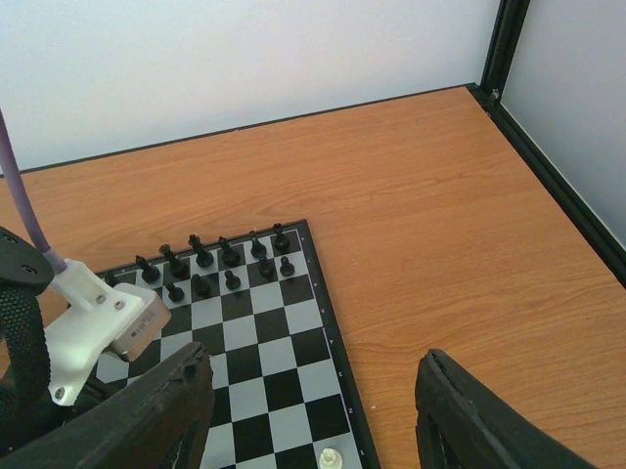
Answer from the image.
<question>Would you say the board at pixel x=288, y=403 is less than 6 in from the gripper's fingertips? Answer yes or no.</question>
<answer>no</answer>
<question>Range to the white pawn?</question>
<answer>approx. 11.0 in</answer>
<question>I need to line up with the white pawn. How far sideways?</question>
<answer>right by 0.4 in</answer>
<question>In the hand cam, gripper up or down to aim squarely at the white pawn?</question>
<answer>down</answer>
